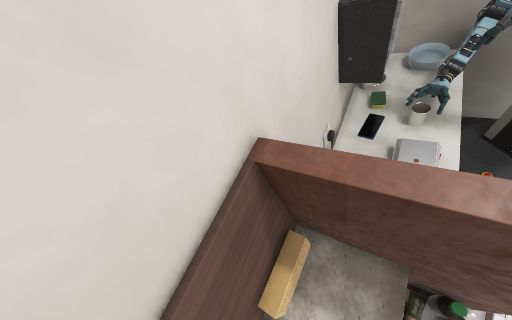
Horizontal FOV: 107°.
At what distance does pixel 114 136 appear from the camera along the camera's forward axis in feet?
0.552

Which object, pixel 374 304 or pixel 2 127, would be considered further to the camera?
pixel 374 304

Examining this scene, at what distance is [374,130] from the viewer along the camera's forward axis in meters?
0.935

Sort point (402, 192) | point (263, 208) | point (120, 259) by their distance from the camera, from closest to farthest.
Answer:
1. point (120, 259)
2. point (402, 192)
3. point (263, 208)

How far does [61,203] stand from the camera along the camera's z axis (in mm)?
148

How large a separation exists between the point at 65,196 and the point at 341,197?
0.320m

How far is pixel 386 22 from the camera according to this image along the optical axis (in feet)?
1.939

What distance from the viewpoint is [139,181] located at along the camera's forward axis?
0.195 meters

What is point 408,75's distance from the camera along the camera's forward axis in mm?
1048

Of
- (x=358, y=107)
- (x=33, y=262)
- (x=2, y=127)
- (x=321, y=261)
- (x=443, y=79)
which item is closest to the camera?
(x=2, y=127)

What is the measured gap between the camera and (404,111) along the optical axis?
3.092ft

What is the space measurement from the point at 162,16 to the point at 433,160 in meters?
0.925

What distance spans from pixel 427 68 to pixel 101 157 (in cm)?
141.2

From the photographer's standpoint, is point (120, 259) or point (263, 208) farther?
point (263, 208)

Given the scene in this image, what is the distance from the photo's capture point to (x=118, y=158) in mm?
175

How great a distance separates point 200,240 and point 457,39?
181.5 centimetres

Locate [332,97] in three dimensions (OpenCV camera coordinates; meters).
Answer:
(0.318, -0.260, 0.798)

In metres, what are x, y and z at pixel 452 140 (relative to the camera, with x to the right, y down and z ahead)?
(0.815, -0.081, 0.798)

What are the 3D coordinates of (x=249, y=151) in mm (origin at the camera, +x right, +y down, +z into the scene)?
(-12, -16, 354)

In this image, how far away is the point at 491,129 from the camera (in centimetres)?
120.8

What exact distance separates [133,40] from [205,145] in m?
0.131

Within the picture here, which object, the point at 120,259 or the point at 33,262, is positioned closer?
the point at 33,262

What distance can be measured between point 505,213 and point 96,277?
398mm
